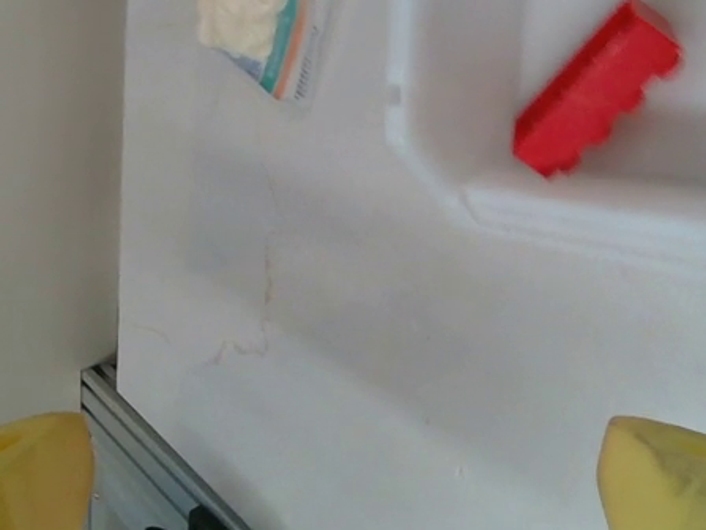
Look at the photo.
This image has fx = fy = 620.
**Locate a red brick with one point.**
x=598, y=85

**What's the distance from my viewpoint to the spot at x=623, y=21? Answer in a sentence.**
I'd estimate 0.207 meters.

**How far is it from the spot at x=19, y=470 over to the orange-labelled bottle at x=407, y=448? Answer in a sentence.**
I can't see the orange-labelled bottle here.

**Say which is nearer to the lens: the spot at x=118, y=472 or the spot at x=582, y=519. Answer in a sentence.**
The spot at x=582, y=519 is closer.

